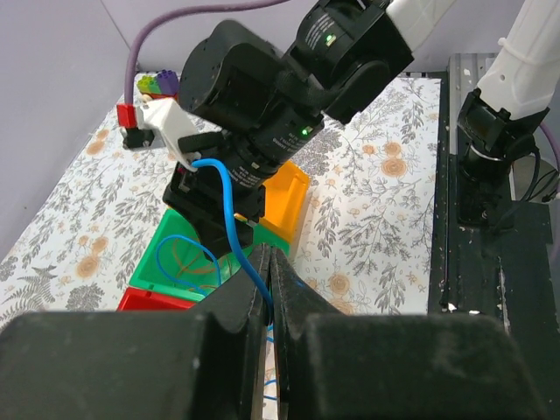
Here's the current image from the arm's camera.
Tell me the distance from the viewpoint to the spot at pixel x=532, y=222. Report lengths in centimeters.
46.6 centimeters, roughly.

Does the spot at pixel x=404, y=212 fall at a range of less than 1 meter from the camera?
yep

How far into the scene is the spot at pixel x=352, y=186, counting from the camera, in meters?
0.554 meters from the camera.

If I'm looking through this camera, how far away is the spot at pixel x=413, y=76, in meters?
The depth is 0.696 meters.

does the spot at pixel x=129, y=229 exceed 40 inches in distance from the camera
nope

